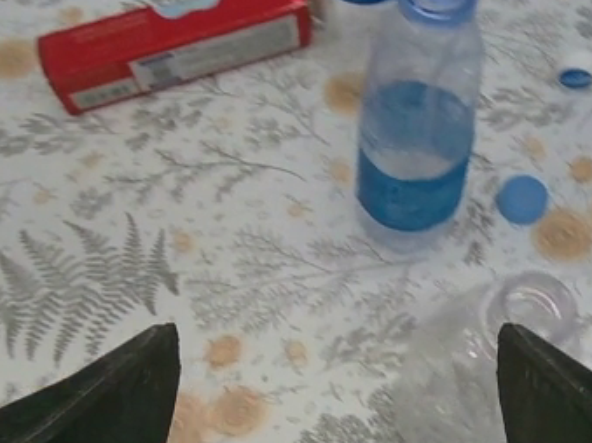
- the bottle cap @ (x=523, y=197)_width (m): 0.03
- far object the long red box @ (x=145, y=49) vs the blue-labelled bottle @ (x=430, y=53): long red box
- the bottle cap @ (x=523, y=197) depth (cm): 46
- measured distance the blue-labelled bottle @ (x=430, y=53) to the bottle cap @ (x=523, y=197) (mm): 200
